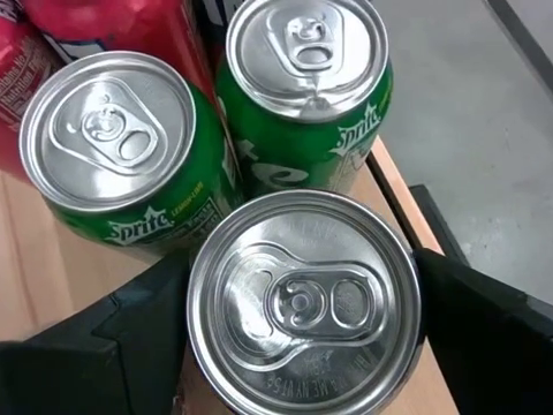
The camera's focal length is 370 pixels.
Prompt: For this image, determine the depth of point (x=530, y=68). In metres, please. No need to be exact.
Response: 1.39 metres.

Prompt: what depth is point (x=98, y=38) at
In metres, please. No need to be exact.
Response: 0.14 metres, roughly.

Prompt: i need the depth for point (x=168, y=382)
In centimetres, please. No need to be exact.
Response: Close to 9 centimetres.

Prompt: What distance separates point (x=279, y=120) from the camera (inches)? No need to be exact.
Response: I'd estimate 5 inches.

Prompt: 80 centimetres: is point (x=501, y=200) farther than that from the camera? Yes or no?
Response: yes

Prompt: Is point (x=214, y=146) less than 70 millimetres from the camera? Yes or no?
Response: no

